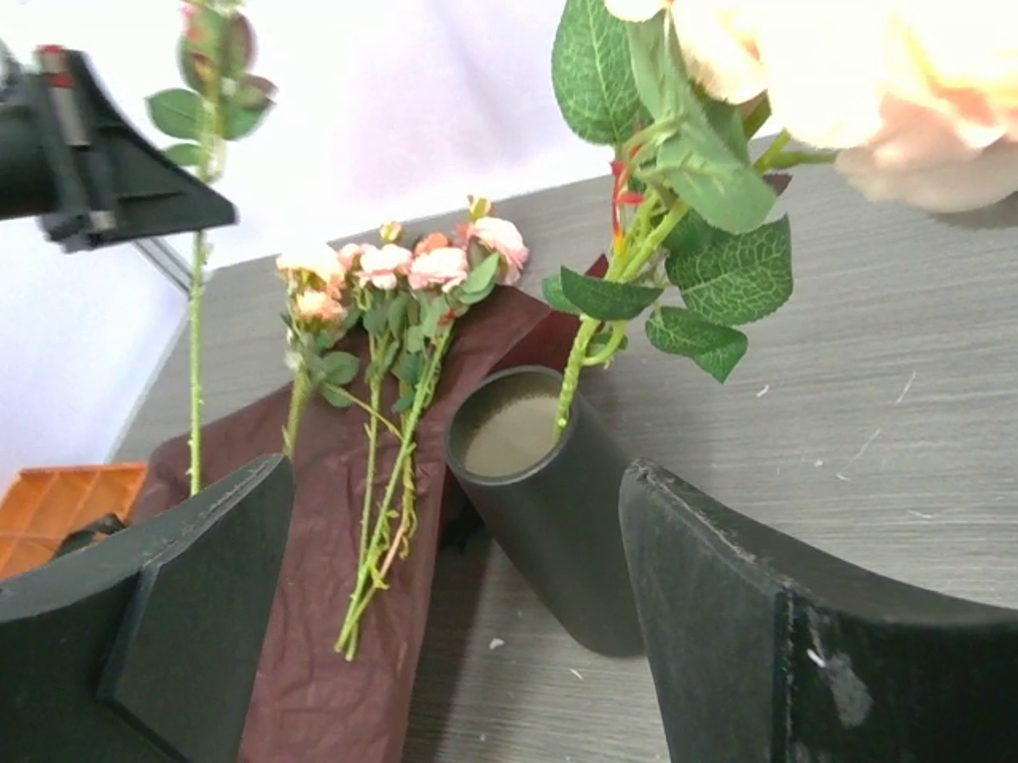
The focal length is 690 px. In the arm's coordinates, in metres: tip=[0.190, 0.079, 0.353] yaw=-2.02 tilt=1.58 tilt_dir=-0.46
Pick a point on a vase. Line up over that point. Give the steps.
Vase: pixel (540, 483)
Going straight down, the gripper lands: below the picture
Error right in the picture ≈ -0.028 m
Error up in the picture ≈ 0.085 m
Picture right, in the arm's axes = (cos(yaw), sin(yaw)) = (cos(-2.02), sin(-2.02)) = (-0.434, -0.901)
Picture up, in the arm's axes = (-sin(yaw), cos(yaw)) = (0.901, -0.434)
Move = error right * picture right + error up * picture up = -0.028 * (-0.434, -0.901) + 0.085 * (0.901, -0.434) = (0.089, -0.012) m
New position = tip + move = (0.190, 0.079) + (0.089, -0.012) = (0.279, 0.067) m
Distance to move = sqrt(0.089^2 + (-0.012)^2) = 0.090 m
Lined up already (within 0.02 m)? 0.090 >= 0.02, so no
